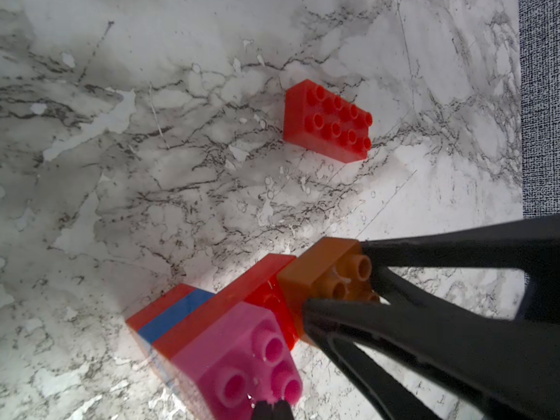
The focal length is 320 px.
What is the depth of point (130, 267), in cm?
14.5
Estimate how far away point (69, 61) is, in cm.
12.9
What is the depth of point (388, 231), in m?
0.268
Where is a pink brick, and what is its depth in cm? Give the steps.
Position in the image: (238, 362)
Edge pixels: (207, 405), (284, 340)
Span in pixels = sqrt((284 - 207)^2 + (405 - 340)^2) = 101 px
Actual span: about 2.7 cm
Depth = focal length * actual span / span in pixels = 320 * 2.7 / 101 = 8.6 cm
